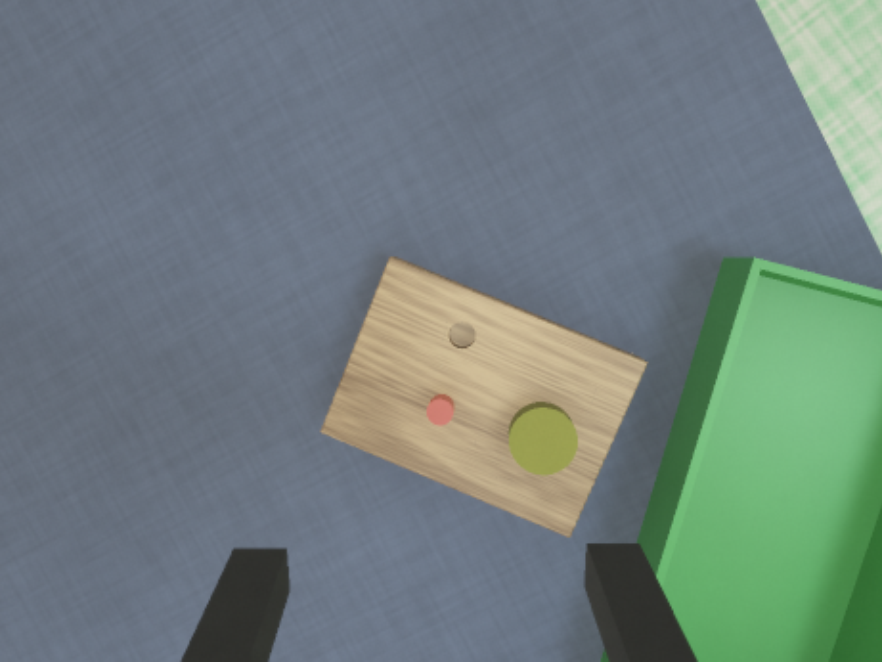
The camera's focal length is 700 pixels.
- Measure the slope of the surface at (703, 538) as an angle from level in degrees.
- ~0°
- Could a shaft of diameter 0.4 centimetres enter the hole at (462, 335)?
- Yes
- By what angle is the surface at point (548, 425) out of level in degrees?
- ~0°
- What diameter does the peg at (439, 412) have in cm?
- ~0.8 centimetres
